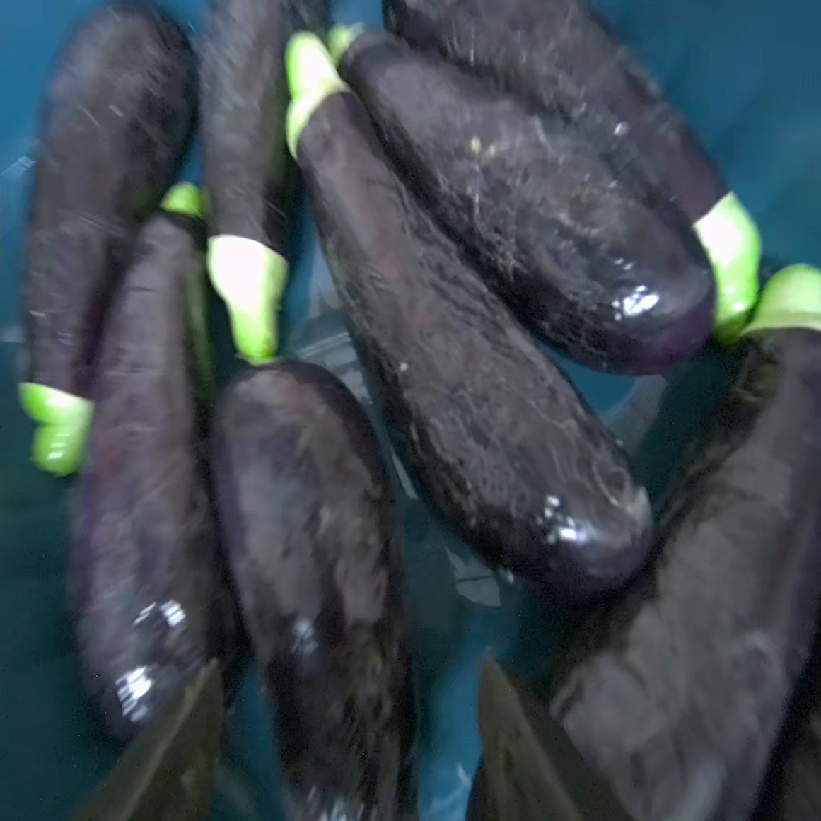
Is the dark purple eggplant seen at (586, 249) less than 50 mm from the gripper's fingertips? Answer: no
